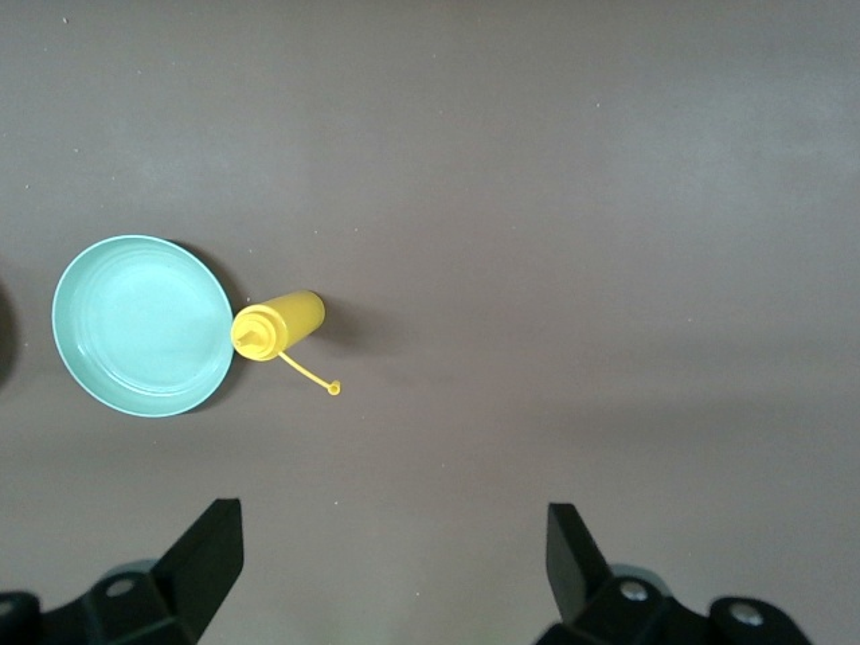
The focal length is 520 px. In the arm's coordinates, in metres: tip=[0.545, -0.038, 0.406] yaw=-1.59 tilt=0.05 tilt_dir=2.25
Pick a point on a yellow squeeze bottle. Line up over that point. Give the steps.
Yellow squeeze bottle: pixel (266, 328)
Where the gripper would land: (434, 324)
Gap right in the picture ≈ -0.131 m
Gap up in the picture ≈ 0.019 m
Picture right, in the arm's axes = (cos(yaw), sin(yaw)) = (cos(-1.59), sin(-1.59)) = (-0.019, -1.000)
Picture up, in the arm's axes = (-sin(yaw), cos(yaw)) = (1.000, -0.019)
Move = gap right · picture right + gap up · picture up = -0.131 · (-0.019, -1.000) + 0.019 · (1.000, -0.019) = (0.021, 0.131) m
Goal = tip + move = (0.545, -0.038) + (0.021, 0.131) = (0.566, 0.093) m
Length of the move = √(0.021² + 0.131²) = 0.133 m
Lined up to begin with (within 0.02 m)? 0.133 ≥ 0.02, so no
